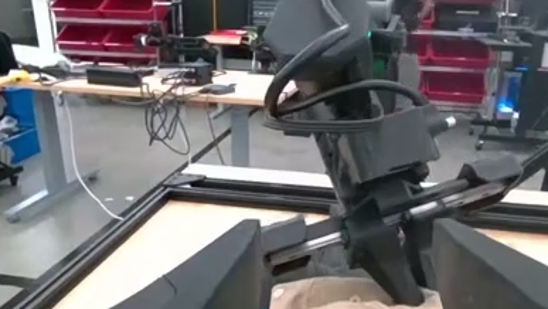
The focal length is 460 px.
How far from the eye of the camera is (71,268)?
2.024 feet

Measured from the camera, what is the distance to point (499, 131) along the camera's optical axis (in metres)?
4.190

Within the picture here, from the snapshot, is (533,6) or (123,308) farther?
(533,6)

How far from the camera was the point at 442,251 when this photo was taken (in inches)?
3.86

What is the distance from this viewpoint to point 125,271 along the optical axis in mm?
633

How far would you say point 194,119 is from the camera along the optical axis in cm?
364.1

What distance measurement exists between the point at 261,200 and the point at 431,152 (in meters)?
0.573

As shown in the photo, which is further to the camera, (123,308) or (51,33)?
(51,33)

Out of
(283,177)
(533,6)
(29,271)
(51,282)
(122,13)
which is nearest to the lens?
(51,282)

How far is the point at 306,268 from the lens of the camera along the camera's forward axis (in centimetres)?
29.8

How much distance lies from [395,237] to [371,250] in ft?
0.060

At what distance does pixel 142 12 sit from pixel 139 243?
183.31 inches

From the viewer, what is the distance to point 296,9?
288 mm

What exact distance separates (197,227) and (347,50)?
1.793ft

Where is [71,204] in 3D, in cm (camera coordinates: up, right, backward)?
(-33.9, -135.0, -316.5)

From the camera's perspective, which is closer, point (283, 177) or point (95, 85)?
point (283, 177)

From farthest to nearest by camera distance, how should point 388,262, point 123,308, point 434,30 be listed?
point 434,30
point 388,262
point 123,308

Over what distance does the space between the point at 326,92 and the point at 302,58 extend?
2.9 cm

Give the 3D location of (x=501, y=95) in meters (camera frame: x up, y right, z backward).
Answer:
(0.530, 2.057, -3.984)

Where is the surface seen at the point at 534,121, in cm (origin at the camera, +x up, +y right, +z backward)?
(28.6, 223.9, -376.5)

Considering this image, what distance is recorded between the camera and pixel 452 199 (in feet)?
0.984

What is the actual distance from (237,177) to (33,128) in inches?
134.55

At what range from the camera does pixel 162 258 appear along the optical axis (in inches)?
26.12
